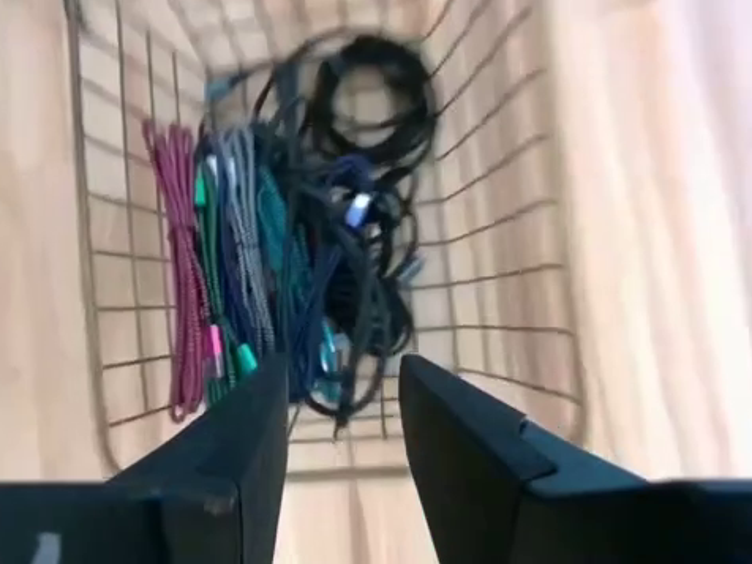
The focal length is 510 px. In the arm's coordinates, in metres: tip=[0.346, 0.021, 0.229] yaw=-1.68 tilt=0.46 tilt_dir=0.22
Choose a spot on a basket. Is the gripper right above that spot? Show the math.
Basket: at (155, 45)
Spot straight below the gripper: (372, 341)
Error right in the image ≈ -0.160 m
Error up in the image ≈ 0.221 m
Image right, in the arm's axes = (cos(yaw), sin(yaw)) = (cos(-1.68), sin(-1.68)) = (-0.109, -0.994)
Image up, in the arm's axes = (-sin(yaw), cos(yaw)) = (0.994, -0.109)
Move = error right * image right + error up * image up = -0.160 * (-0.109, -0.994) + 0.221 * (0.994, -0.109) = (0.237, 0.135) m
New position = tip + move = (0.346, 0.021) + (0.237, 0.135) = (0.583, 0.156) m
Length of the move = sqrt(0.237^2 + 0.135^2) = 0.273 m
Lined up (within 0.02 m)? 0.273 >= 0.02, so no
